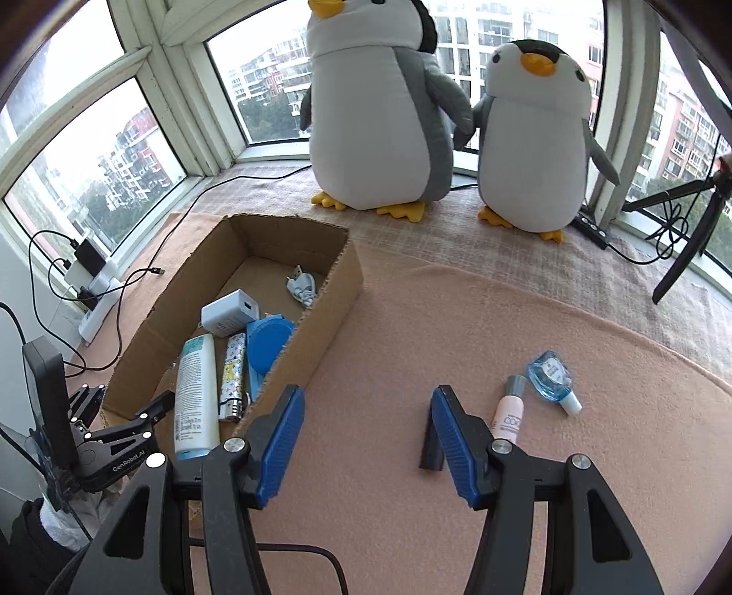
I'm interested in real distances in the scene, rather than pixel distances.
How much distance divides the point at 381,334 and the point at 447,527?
0.529 ft

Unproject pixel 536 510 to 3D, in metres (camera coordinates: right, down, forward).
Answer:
(0.120, 0.137, 0.139)

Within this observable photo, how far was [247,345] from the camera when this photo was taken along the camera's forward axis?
219 millimetres

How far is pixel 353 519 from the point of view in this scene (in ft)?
0.532

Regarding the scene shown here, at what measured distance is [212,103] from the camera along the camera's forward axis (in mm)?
376

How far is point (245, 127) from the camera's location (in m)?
0.462

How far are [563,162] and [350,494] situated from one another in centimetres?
32.8

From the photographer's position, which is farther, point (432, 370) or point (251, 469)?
point (432, 370)

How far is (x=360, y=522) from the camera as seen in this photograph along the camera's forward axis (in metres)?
0.160

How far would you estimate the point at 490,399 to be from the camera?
19.1cm

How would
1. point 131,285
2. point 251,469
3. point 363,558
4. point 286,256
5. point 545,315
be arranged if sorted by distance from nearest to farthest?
point 251,469, point 363,558, point 545,315, point 286,256, point 131,285

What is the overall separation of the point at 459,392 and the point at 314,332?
0.116m

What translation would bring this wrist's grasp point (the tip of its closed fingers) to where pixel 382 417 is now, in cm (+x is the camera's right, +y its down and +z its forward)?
(1.0, 3.7, 7.0)

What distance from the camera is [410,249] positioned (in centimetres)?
28.3

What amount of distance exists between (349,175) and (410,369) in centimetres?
21.6

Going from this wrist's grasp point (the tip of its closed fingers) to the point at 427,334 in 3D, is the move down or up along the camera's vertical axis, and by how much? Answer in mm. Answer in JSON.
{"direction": "up", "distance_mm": 23}

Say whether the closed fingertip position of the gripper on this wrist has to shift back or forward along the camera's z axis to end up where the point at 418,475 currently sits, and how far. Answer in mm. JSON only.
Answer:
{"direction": "forward", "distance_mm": 43}

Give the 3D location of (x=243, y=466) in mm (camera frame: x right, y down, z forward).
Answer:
(-36, 43, 68)

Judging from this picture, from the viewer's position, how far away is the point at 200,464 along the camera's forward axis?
0.219ft

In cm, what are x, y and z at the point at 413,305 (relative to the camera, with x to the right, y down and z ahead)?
(4.0, -1.1, 24.5)

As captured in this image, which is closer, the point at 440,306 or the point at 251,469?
the point at 251,469

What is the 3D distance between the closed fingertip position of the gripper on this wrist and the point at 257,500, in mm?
77

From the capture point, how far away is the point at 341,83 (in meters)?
0.205

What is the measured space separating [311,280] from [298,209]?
6.27 inches

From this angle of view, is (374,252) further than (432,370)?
Yes

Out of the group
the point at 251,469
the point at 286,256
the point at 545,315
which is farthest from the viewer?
the point at 286,256
